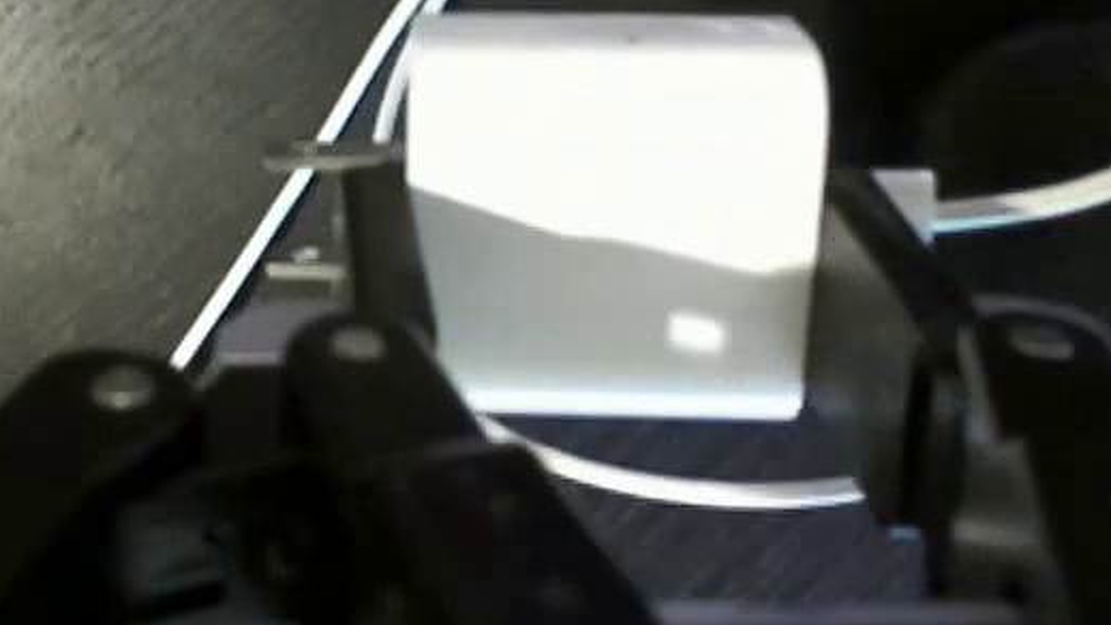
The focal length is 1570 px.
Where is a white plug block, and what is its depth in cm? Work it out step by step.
Location: (611, 131)
Opposite edges: (609, 416), (618, 16)
Apparent span = sqrt((618 - 609)^2 + (416 - 16)^2) = 400 px
Actual span: about 4.2 cm
Distance from the camera = focal length * actual span / apparent span = 1570 * 4.2 / 400 = 16.5 cm
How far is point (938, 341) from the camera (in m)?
0.132
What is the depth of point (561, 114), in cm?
16.0
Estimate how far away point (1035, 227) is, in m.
0.295
